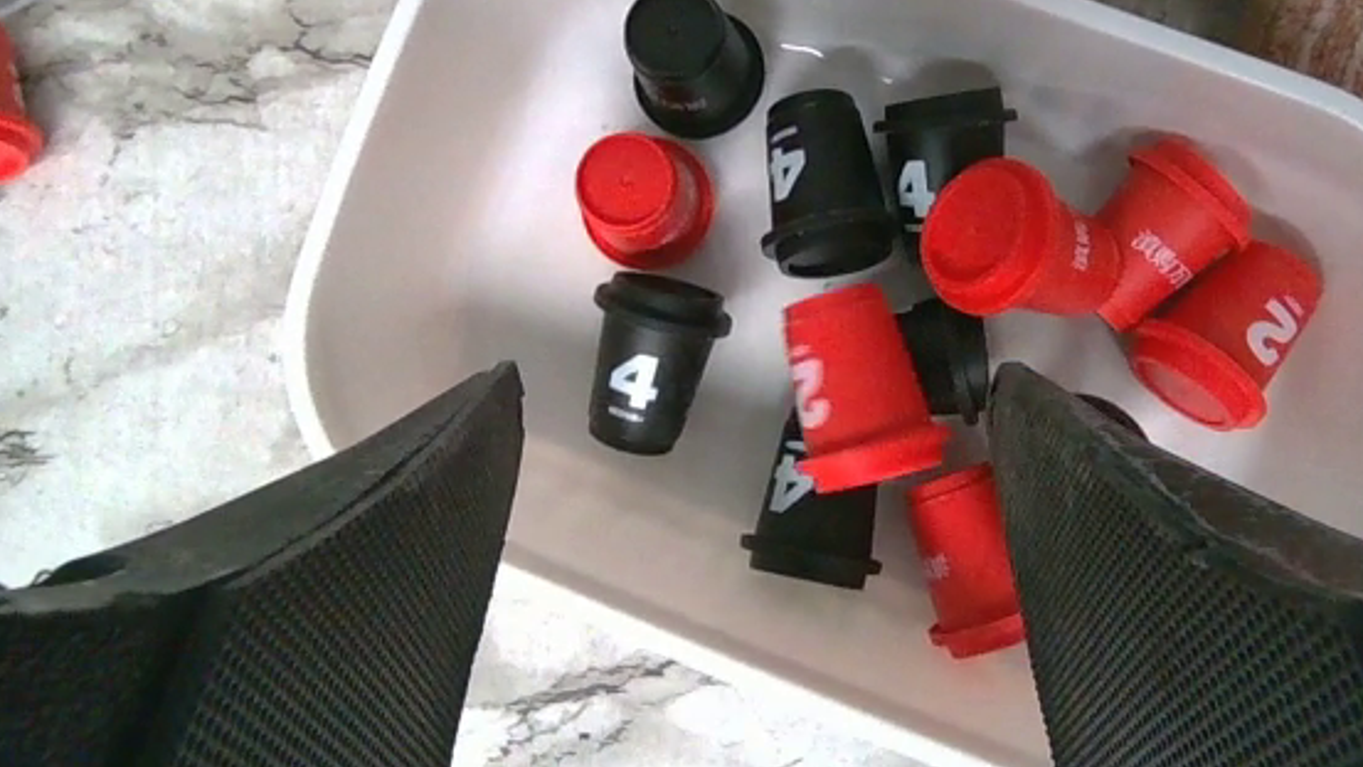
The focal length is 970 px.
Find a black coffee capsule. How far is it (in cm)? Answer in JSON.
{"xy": [661, 324], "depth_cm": 24.0}
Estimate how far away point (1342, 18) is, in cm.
23.8
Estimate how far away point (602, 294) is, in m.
0.246
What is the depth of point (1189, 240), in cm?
23.5
